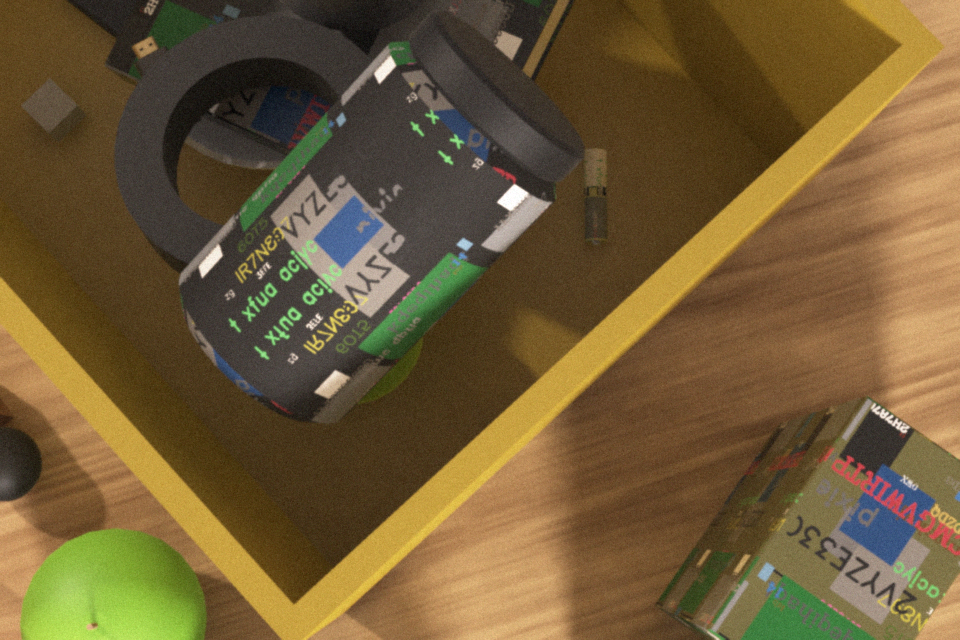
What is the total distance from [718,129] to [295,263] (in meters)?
0.293

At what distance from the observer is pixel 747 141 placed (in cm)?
78.3

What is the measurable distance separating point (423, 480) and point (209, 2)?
235 millimetres

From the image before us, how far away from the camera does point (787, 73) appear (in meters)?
0.677

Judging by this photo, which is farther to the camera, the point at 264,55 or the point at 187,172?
the point at 187,172

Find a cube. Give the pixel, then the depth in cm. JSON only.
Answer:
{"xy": [54, 110], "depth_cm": 76.5}

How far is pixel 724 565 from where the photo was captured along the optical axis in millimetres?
645

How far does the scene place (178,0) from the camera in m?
0.723

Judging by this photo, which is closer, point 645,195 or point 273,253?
point 273,253

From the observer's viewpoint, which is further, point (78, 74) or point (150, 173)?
point (78, 74)

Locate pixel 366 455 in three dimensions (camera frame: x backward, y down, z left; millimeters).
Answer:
(-765, 63, 52)

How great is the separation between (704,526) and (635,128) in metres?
0.190

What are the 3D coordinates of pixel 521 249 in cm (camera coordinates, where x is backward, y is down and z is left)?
(-77.7, -3.3, -2.0)

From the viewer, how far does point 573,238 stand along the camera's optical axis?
0.777 metres

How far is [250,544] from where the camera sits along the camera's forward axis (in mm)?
568

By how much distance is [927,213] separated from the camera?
30.80 inches

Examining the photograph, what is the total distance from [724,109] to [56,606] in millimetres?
376

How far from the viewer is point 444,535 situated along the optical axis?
0.763 metres
